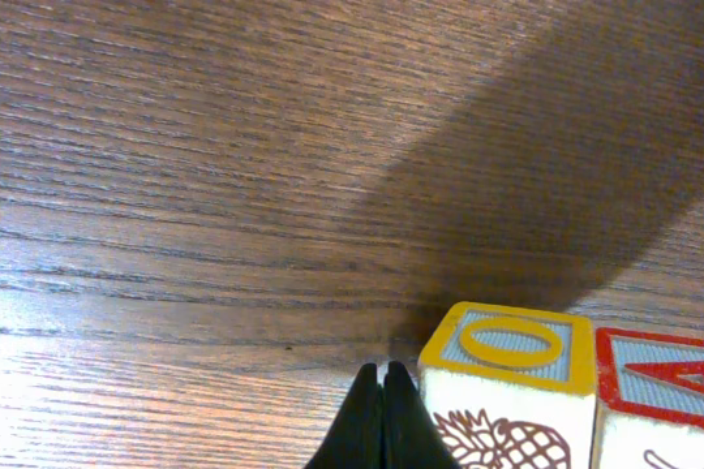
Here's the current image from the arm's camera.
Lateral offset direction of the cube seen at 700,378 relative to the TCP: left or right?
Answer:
I'd say right.
